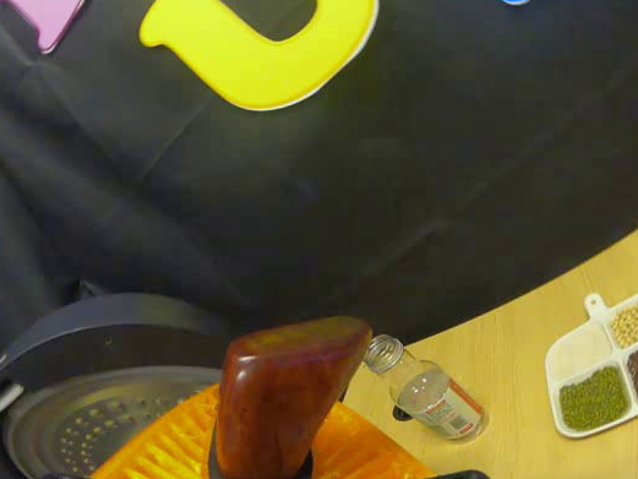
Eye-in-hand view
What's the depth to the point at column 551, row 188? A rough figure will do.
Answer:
I'd estimate 46 cm.
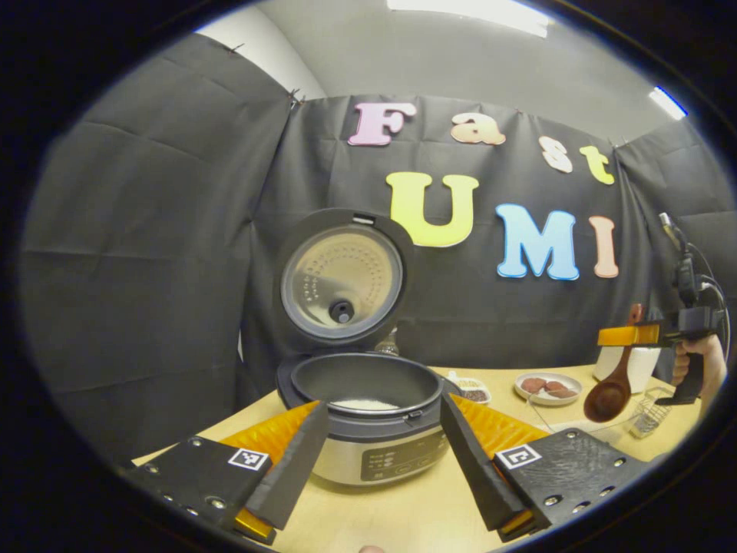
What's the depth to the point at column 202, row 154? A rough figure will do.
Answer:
I'd estimate 61 cm.
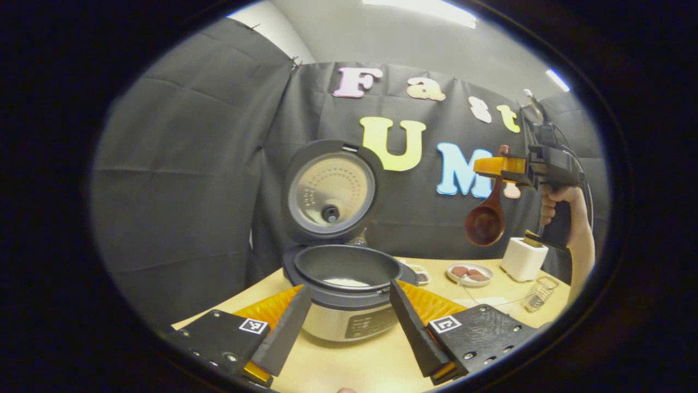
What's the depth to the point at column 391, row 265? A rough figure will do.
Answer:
I'd estimate 35 cm.
